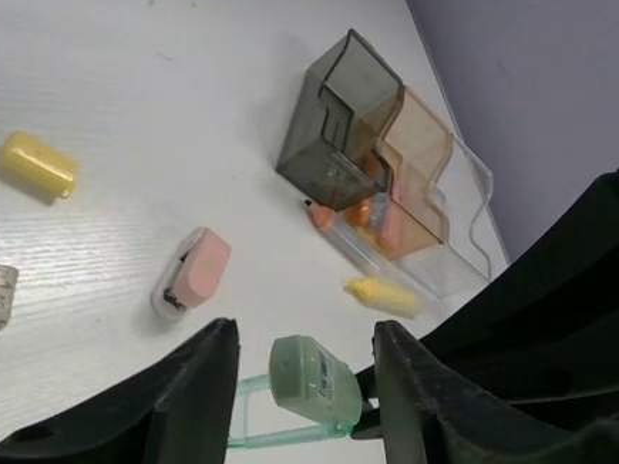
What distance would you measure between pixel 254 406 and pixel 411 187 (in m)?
0.31

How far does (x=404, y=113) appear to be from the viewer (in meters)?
0.60

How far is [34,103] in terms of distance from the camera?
357 millimetres

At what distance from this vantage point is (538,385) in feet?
0.51

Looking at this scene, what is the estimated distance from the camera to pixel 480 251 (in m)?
0.69

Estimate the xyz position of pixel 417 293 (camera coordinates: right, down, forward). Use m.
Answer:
(0.111, 0.064, 0.567)

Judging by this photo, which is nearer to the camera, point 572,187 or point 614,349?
point 614,349

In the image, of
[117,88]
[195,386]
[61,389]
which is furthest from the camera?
[117,88]

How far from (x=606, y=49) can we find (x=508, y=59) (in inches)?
5.06

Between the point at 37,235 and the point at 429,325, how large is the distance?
1.246ft

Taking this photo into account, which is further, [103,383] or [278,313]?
[278,313]

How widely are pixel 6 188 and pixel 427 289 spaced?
0.40m

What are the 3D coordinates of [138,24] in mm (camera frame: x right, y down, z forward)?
(-131, -159, 443)

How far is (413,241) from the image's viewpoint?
1.718ft

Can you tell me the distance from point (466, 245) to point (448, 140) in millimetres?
144

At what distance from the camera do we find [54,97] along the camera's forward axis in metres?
0.37

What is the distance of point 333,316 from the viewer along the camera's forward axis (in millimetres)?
471

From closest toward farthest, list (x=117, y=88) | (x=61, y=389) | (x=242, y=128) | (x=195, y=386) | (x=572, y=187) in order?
1. (x=195, y=386)
2. (x=61, y=389)
3. (x=117, y=88)
4. (x=242, y=128)
5. (x=572, y=187)

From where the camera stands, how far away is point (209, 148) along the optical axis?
44.6 cm

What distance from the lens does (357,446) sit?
1.425 ft

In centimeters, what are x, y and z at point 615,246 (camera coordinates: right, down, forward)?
(8.0, 0.4, 14.3)

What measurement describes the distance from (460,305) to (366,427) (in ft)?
1.50
